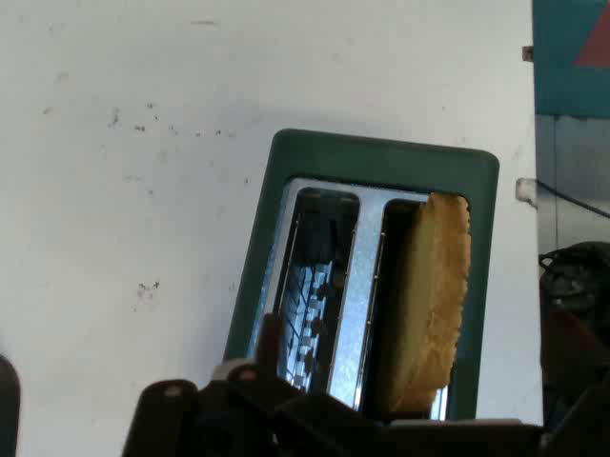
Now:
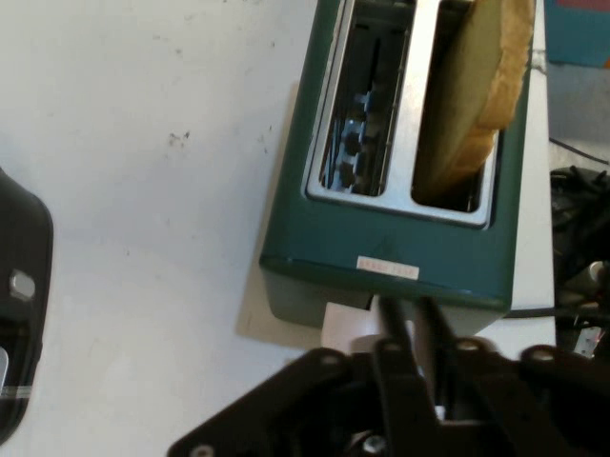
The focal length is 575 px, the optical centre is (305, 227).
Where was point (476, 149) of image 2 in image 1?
[416, 399]
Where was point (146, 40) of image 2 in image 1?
[118, 180]
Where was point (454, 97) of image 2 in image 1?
[401, 313]
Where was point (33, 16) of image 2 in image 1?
[7, 157]
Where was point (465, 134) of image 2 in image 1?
[402, 386]
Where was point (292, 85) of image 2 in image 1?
hidden
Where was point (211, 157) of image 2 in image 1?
[179, 309]
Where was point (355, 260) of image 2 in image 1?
out of view
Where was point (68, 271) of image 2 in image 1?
[32, 440]
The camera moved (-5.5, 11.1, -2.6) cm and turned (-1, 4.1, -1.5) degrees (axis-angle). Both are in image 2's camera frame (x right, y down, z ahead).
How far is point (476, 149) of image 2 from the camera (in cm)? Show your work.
Same point in image 1: (416, 399)
Lens distortion: small
Without the rotation = (416, 399) rotated by (1, -4.1, 1.5) degrees = (369, 389)
Shift in y = 389 − 149 = 240 px
Pixels from centre = 389 − 227 = 162 px
Depth = (focal length × move down − pixels from centre × move ahead) / shift = (575 × 11.1 − 162 × (-2.6)) / 240 = (6382.5 − (-421.2)) / 240 = 6803.7 / 240 = 28.3 cm
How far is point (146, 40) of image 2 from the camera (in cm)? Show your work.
Same point in image 1: (118, 180)
Lens distortion: small
Without the rotation = (118, 180) rotated by (1, -4.1, 1.5) degrees = (72, 163)
Shift in y = 163 − 40 = 123 px
Pixels from centre = 163 − 227 = -64 px
Depth = (focal length × move down − pixels from centre × move ahead) / shift = (575 × 11.1 − (-64) × (-2.6)) / 123 = (6382.5 − 166.4) / 123 = 6216.1 / 123 = 50.5 cm
